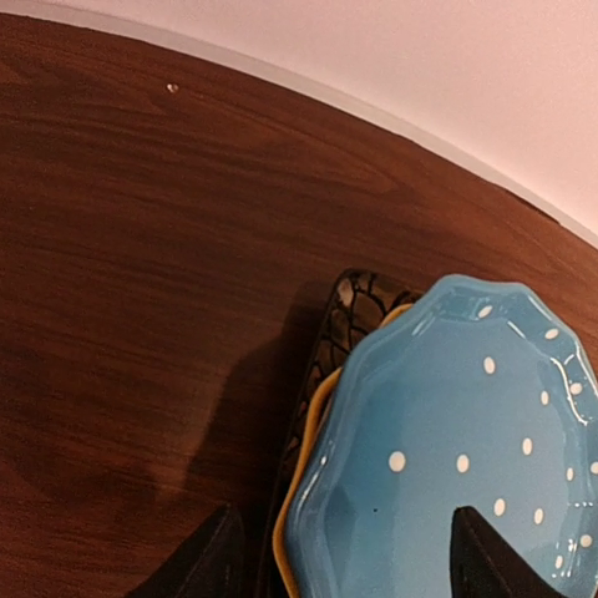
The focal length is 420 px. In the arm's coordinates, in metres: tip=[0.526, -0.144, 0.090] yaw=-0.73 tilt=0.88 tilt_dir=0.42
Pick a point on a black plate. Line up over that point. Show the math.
Black plate: at (350, 312)
Going straight down, the gripper lands at: (301, 514)
Error right in the image ≈ 0.028 m
Error up in the image ≈ 0.079 m
Image right, in the arm's axes = (cos(yaw), sin(yaw)) = (cos(-0.73), sin(-0.73)) = (0.745, -0.667)
Image up, in the arm's axes = (-sin(yaw), cos(yaw)) = (0.667, 0.745)
Move = error right * image right + error up * image up = 0.028 * (0.745, -0.667) + 0.079 * (0.667, 0.745) = (0.074, 0.040) m
Target = tip + move = (0.526, -0.144) + (0.074, 0.040) = (0.600, -0.104) m
Length of the move = sqrt(0.074^2 + 0.040^2) = 0.084 m
Already lined up (within 0.02 m)? 0.084 >= 0.02, so no
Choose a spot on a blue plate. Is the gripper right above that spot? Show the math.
Blue plate: at (469, 436)
Going straight down, the gripper lands at: (301, 514)
Error right in the image ≈ 0.075 m
Error up in the image ≈ 0.026 m
Image right, in the arm's axes = (cos(yaw), sin(yaw)) = (cos(-0.73), sin(-0.73)) = (0.745, -0.667)
Image up, in the arm's axes = (-sin(yaw), cos(yaw)) = (0.667, 0.745)
Move = error right * image right + error up * image up = 0.075 * (0.745, -0.667) + 0.026 * (0.667, 0.745) = (0.073, -0.031) m
Target = tip + move = (0.526, -0.144) + (0.073, -0.031) = (0.599, -0.175) m
Length of the move = sqrt(0.073^2 + (-0.031)^2) = 0.079 m
Lined up (within 0.02 m)? 0.079 >= 0.02, so no
